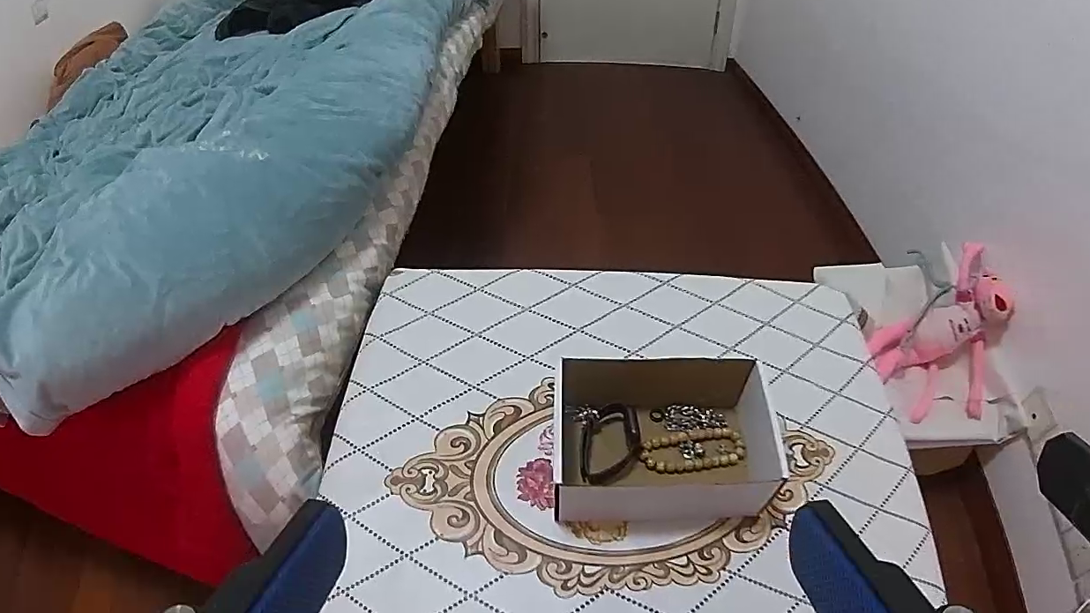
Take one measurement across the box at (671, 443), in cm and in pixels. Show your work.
Actual size ~ 13.4 cm
Endpoints: (671, 358), (671, 519)
Size in the image = 519 - 358 = 161 px
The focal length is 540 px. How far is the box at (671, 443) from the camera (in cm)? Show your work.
Depth = focal length * actual size / size in the image = 540 * 13.4 / 161 = 44.9 cm
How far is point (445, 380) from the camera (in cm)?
51.1
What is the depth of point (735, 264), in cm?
129.6
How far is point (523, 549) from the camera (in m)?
0.405
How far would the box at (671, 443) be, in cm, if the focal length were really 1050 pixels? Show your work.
Depth = focal length * actual size / size in the image = 1050 * 13.4 / 161 = 87.4 cm
